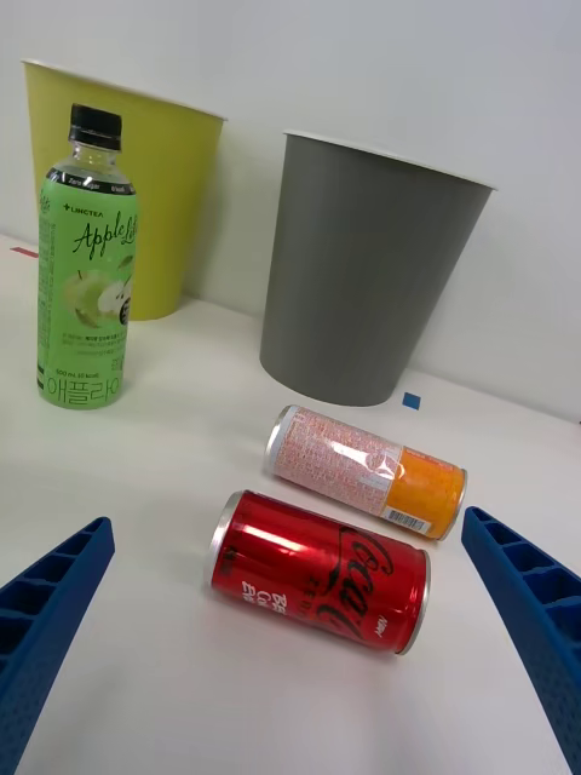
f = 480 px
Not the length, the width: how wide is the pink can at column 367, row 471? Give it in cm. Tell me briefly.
The estimated width of the pink can at column 367, row 471 is 5.3cm.
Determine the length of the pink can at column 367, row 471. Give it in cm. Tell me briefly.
Along its longest axis, the pink can at column 367, row 471 measures 13.3cm.
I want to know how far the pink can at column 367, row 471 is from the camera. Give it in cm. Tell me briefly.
The camera sees the pink can at column 367, row 471 at a depth of 31.4cm.
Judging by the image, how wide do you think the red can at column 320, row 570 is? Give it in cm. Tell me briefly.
To grasp the red can at column 320, row 570, the gripper must open about 5.1cm.
